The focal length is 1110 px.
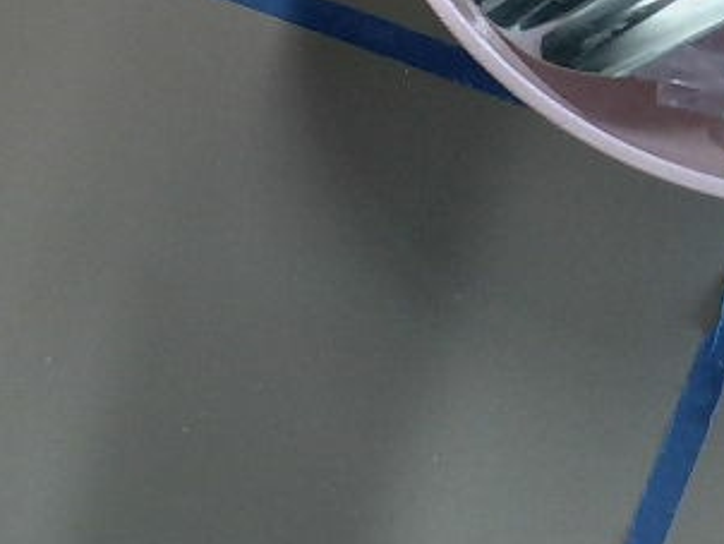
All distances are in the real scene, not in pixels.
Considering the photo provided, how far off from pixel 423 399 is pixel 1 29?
16.8 centimetres

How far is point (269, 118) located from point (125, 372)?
87 millimetres

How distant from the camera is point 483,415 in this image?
32.4cm

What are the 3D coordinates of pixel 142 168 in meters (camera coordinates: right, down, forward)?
(-0.066, -0.031, 0.327)

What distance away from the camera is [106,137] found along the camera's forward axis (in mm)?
327

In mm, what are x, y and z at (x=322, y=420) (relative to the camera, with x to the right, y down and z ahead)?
(-12, 43, 327)

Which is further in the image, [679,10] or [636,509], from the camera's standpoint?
[636,509]

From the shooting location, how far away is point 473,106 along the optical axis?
31.8 centimetres

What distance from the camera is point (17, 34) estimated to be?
327 mm

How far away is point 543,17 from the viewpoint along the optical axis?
25.5 cm

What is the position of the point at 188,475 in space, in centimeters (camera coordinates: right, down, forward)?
(-5.2, 6.0, 33.2)

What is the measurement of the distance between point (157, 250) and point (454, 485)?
0.110 m

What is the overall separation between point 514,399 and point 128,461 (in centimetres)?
11.5

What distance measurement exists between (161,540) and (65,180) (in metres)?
0.111

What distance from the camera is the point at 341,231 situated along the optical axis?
32.3 cm

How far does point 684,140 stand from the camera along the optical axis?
0.869 feet

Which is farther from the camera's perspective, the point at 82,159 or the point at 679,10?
the point at 82,159

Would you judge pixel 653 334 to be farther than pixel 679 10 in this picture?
Yes

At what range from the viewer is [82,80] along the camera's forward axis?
326mm

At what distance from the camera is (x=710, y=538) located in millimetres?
321

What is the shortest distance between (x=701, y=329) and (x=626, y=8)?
0.356ft
